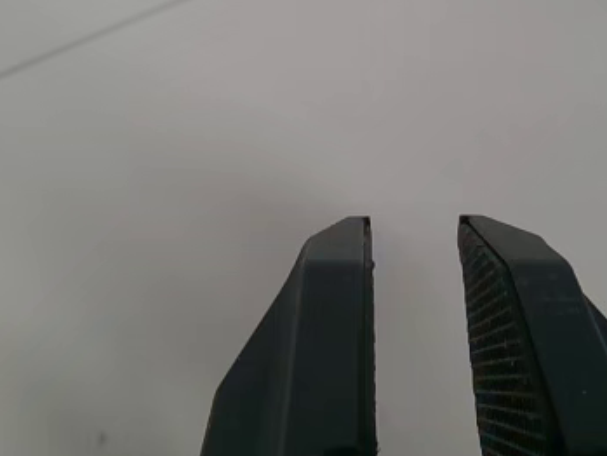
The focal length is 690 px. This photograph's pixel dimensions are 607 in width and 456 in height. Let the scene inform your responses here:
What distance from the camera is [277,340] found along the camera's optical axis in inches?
2.74

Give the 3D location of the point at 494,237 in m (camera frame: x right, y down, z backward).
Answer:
(0.024, 0.001, -0.084)

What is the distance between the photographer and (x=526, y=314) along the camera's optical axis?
2.68 inches

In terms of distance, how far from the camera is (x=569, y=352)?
65 mm

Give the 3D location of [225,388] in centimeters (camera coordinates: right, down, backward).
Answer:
(-0.7, 1.5, -6.8)

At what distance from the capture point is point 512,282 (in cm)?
7.2

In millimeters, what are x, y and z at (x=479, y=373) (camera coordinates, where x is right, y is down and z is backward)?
(21, 18, -83)

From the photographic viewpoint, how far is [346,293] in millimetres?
71

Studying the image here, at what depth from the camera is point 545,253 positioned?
7.7 centimetres

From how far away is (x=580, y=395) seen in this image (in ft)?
0.201

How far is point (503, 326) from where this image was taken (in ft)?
0.237

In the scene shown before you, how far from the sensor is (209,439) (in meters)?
0.064
